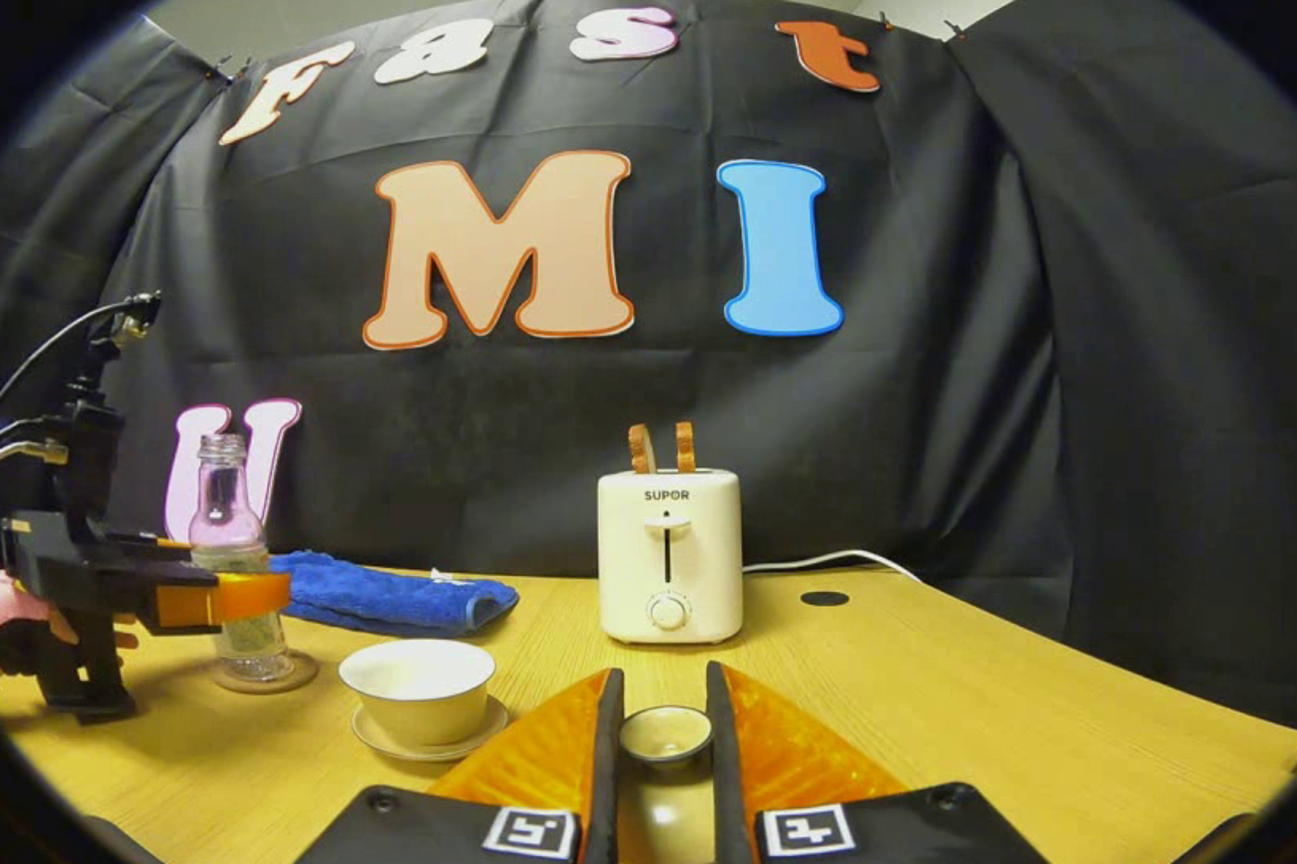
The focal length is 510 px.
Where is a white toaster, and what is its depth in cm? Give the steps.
Pixel: (666, 509)
Opposite edges: (599, 558), (741, 555)
Size in pixels = √((741 − 599)² + (558 − 555)²) = 142 px
True size ≈ 13.5 cm
Depth = focal length × true size ÷ size in pixels = 510 × 13.5 ÷ 142 = 48.5 cm
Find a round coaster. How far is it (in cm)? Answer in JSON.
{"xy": [370, 732], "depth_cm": 22.1}
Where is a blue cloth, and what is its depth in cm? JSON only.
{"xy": [341, 594], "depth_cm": 44.8}
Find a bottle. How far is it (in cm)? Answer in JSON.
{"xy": [242, 549], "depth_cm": 26.9}
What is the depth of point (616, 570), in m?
0.472
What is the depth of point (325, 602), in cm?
42.7
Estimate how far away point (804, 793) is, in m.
0.077
